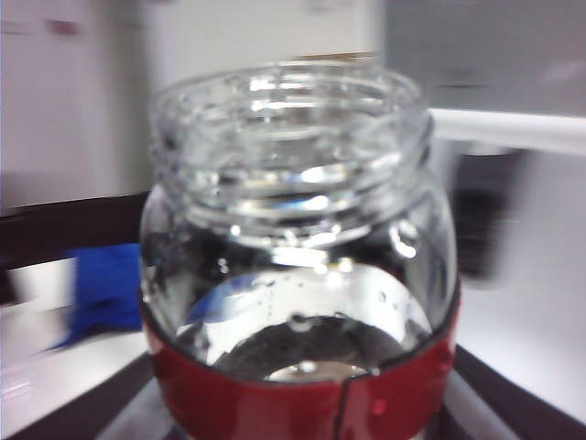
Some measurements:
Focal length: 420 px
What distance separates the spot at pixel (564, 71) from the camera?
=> about 17.5cm
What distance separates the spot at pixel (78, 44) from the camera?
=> about 294.0cm
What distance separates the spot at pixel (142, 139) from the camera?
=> about 340.4cm
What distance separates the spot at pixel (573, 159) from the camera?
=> about 17.9cm
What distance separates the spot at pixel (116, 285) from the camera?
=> about 45.8cm
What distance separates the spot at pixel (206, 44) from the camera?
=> about 204.5cm
